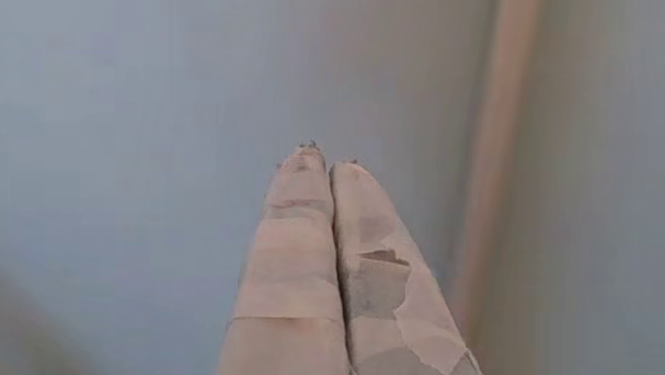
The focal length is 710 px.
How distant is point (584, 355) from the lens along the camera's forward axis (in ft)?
1.562

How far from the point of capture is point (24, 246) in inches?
17.27

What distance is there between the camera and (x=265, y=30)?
319 mm

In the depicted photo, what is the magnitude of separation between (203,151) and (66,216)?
0.113 meters

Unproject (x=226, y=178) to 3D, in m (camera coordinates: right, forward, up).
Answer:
(-0.058, 0.375, 0.005)

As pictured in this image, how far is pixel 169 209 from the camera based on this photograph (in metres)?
0.398

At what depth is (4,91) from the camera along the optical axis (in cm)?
34.2

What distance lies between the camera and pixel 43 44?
0.318 m

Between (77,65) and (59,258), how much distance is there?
0.169 metres

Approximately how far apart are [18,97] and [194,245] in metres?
0.134

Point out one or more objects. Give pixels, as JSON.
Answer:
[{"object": "cream stile", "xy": [518, 74]}]

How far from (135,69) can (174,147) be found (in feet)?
0.166

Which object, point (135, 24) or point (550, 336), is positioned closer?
point (135, 24)

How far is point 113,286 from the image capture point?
1.520 feet

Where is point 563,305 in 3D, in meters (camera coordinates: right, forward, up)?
(0.139, 0.445, -0.072)

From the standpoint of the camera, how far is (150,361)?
0.543m

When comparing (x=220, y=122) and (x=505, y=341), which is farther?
(x=505, y=341)

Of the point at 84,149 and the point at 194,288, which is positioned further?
the point at 194,288
